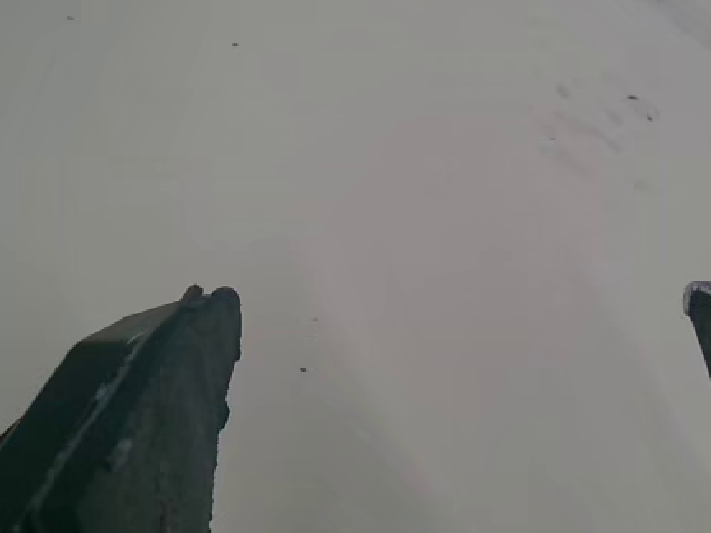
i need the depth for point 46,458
Estimated at 6.0cm.
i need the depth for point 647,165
Estimated at 23.5cm.
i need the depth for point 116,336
Estimated at 7.8cm.
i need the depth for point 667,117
Estimated at 25.6cm.
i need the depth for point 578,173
Estimated at 21.8cm.
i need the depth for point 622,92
Estimated at 25.4cm.
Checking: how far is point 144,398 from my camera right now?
Close to 6.8cm.
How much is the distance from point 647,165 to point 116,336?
Just about 21.5cm.
